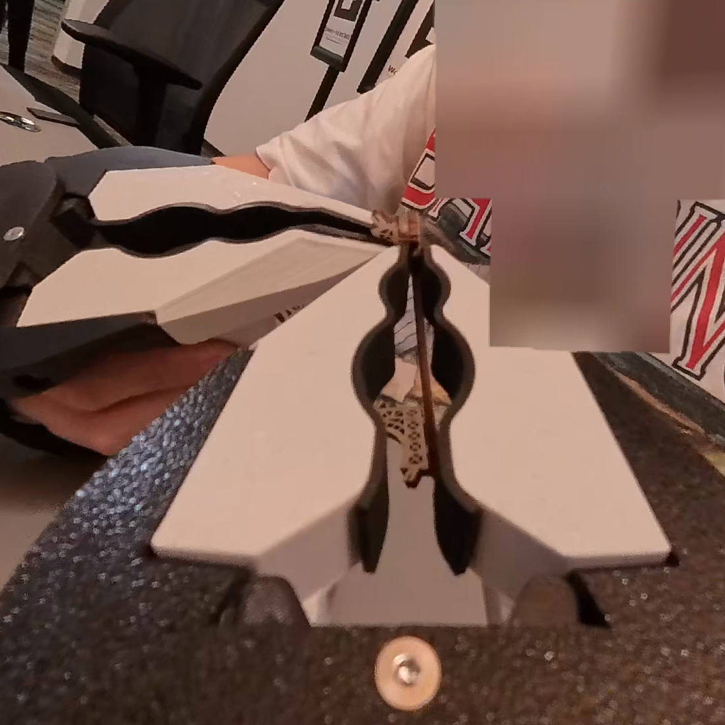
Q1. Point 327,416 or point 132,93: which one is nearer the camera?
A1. In the depth comparison of point 327,416 and point 132,93, the closer one is point 327,416.

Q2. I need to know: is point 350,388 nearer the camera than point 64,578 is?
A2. No

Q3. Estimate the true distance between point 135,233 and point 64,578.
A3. distance from point 135,233 to point 64,578 is roughly 12.6 cm

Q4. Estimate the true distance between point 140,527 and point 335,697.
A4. Straight-line distance, point 140,527 to point 335,697: 3.4 cm.

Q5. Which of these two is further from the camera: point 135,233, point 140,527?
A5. Given point 135,233 and point 140,527, the farther one from the lens is point 135,233.

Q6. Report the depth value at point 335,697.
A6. From the viewpoint of this photo, point 335,697 is 5.2 cm away.

